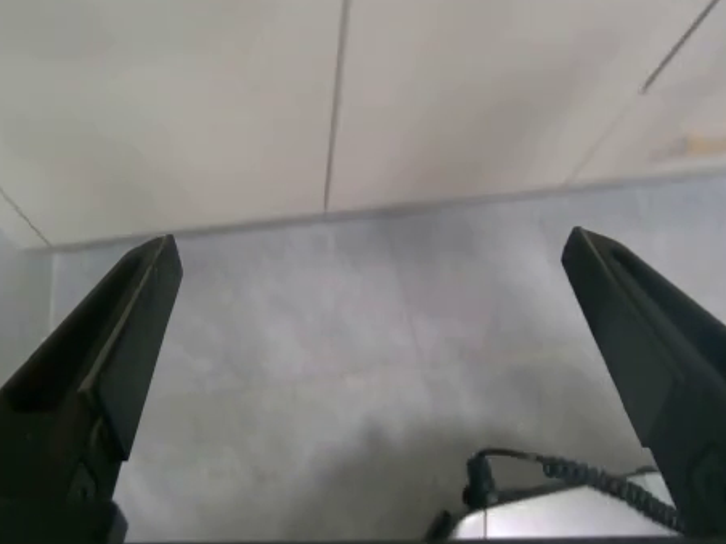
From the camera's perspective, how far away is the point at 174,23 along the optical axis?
1.427ft

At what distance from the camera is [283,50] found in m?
0.491

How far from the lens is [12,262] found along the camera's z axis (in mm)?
634

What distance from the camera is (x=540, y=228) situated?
37.28 inches

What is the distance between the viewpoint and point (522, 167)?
0.795m

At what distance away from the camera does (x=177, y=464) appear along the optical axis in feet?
2.258

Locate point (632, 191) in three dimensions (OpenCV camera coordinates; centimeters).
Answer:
(51.1, -15.5, 102.6)

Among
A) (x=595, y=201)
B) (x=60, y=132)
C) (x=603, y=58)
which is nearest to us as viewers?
(x=60, y=132)

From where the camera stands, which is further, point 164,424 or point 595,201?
point 595,201

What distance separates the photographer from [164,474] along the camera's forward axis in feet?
2.234

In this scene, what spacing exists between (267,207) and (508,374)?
1.450ft

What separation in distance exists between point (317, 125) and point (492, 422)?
0.491 meters

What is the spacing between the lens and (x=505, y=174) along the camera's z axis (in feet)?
2.616

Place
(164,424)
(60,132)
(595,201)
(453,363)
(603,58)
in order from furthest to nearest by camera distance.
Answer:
(595,201) > (453,363) > (164,424) > (603,58) > (60,132)

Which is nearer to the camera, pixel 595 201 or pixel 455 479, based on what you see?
pixel 455 479

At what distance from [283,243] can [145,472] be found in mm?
395

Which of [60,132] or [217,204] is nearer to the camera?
[60,132]

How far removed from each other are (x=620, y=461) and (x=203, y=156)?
71.6 cm

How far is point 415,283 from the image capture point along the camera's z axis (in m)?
0.865

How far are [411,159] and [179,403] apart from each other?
0.466 m

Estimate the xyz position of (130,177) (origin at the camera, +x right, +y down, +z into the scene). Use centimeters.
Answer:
(-27.2, -11.1, 59.3)

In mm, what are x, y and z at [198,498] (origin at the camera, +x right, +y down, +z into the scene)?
(-219, 299, 677)

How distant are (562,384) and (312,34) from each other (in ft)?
2.051
